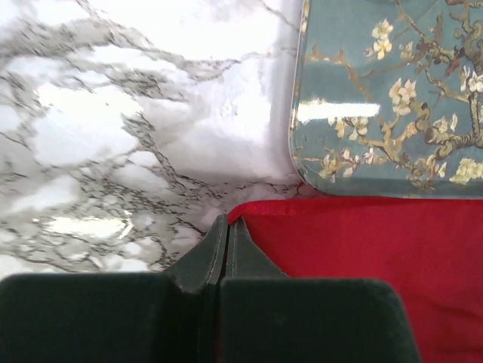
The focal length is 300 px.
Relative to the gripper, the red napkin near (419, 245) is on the right.
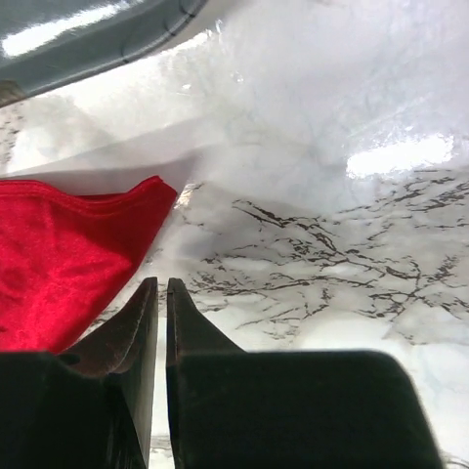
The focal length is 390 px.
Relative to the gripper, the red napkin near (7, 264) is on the left.
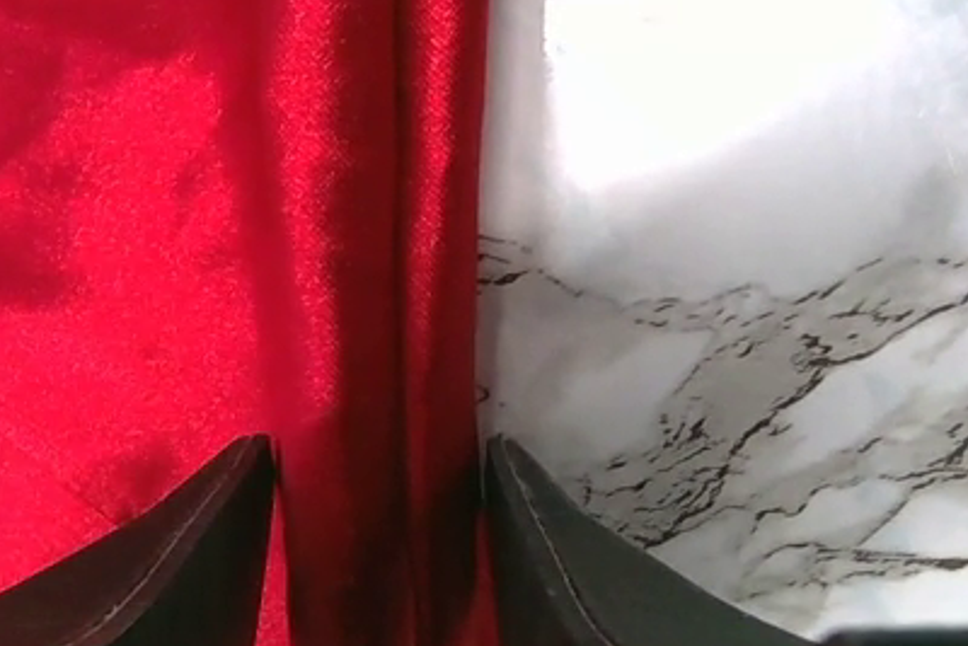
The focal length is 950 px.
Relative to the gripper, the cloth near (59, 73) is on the left.
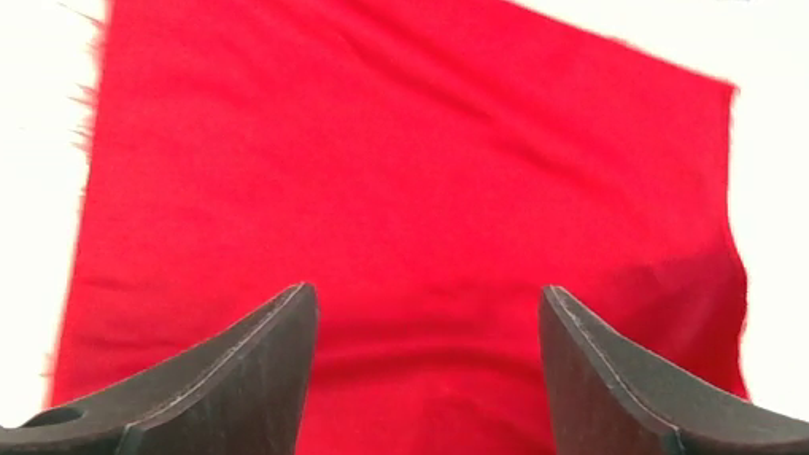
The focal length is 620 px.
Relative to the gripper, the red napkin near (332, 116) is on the left.
